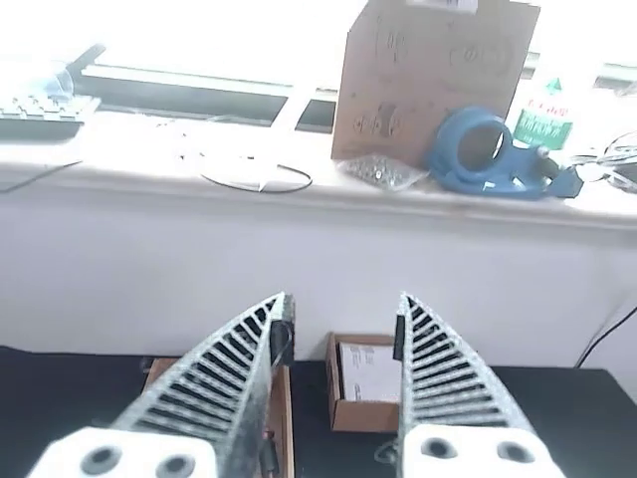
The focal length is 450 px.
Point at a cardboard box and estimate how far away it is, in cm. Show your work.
Pixel: (421, 62)
Edge pixels: (342, 72), (516, 87)
Span in the image = √((516 - 342)² + (87 - 72)²) = 175 px
True span ≈ 17.6 cm
Depth = focal length × true span / span in the image = 450 × 17.6 / 175 = 45.3 cm
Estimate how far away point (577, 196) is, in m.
0.493
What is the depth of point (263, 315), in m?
0.122
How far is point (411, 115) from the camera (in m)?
0.467
